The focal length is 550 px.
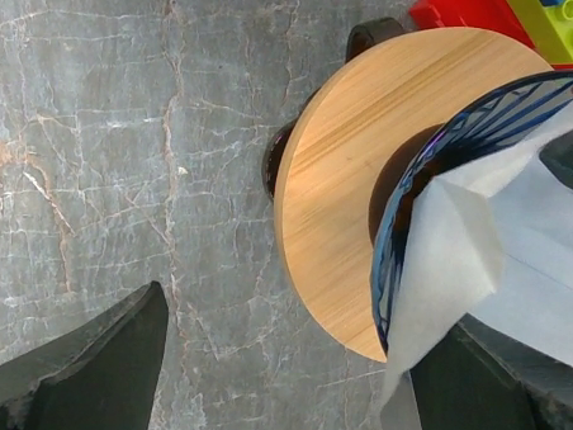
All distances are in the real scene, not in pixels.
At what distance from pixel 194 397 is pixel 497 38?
219mm

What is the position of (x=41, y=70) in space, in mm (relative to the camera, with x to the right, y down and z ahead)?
(-101, -59, 228)

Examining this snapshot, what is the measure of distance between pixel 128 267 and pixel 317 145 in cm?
12.8

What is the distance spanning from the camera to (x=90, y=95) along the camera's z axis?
0.236 metres

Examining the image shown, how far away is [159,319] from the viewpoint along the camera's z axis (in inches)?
5.54

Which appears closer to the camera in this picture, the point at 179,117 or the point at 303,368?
the point at 179,117

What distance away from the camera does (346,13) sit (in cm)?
26.1

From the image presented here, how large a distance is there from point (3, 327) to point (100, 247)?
0.056m

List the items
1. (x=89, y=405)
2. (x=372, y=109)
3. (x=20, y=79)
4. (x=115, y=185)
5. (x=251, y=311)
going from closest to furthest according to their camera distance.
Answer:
(x=89, y=405), (x=372, y=109), (x=20, y=79), (x=115, y=185), (x=251, y=311)

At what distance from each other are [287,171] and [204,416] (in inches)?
6.76

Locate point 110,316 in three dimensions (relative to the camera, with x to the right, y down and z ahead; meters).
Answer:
(-0.037, 0.022, 0.116)

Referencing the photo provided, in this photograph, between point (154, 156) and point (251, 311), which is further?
point (251, 311)

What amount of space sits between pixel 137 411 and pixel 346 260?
88 mm

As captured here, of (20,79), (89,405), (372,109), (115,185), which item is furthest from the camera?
(115,185)

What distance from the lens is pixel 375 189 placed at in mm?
180

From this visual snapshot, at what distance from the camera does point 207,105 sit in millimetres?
251

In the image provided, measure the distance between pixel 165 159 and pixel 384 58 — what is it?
0.388ft

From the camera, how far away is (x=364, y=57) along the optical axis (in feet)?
0.568

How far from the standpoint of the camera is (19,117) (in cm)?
22.9

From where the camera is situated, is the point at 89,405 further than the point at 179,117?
No

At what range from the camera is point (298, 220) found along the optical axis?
17.6cm

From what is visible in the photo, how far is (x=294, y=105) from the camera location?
263 mm

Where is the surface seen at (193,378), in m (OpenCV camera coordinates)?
(-0.048, 0.085, 0.280)
